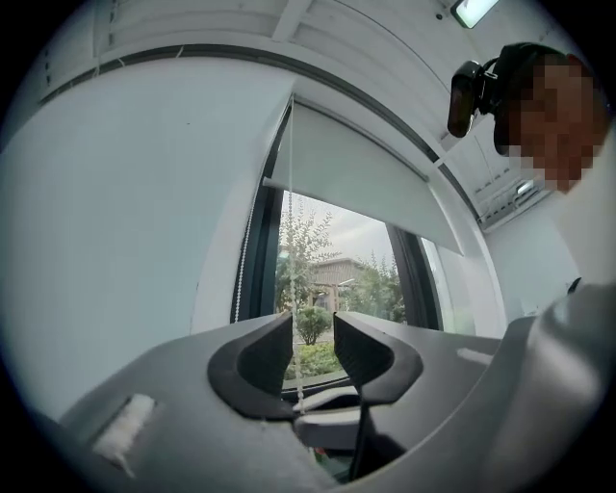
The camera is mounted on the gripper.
Query: pixel [378, 125] further from lens than pixel [277, 243]
Result: yes
Query: depth from camera for pixel [324, 134]
Use cm.
Result: 64.5
Query: Pixel [268, 208] vs pixel [435, 200], which is nearer the lens?
Result: pixel [268, 208]
Query: So how far away from us is pixel [273, 369] in this picture, in cm?
Result: 7.4
Query: What is the true 3D distance from pixel [324, 134] to pixel [277, 243], in cm?
Result: 64.9
Query: How far into the scene is pixel [308, 194], counting from the camera, in cm?
Result: 42.0
Query: Could you work out the distance between pixel [378, 125] and pixel [268, 208], in cm?
Result: 113.3
